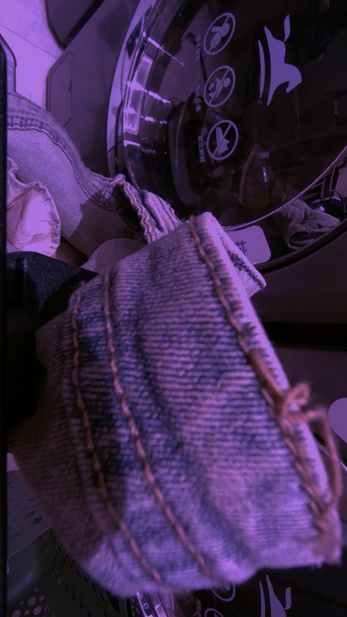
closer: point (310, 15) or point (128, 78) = point (310, 15)
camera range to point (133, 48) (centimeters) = 53.8
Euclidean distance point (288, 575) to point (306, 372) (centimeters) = 25.3
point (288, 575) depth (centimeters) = 38.0
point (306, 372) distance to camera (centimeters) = 37.3
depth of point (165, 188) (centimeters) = 52.8
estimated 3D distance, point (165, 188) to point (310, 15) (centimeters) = 27.5
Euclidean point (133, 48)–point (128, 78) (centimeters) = 4.7
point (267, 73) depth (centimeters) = 40.3
